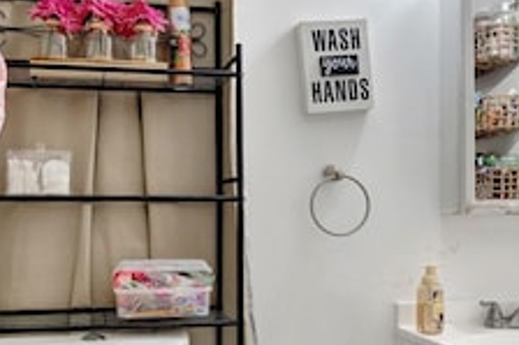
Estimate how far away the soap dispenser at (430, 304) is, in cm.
174.8
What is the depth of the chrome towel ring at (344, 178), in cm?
180.3
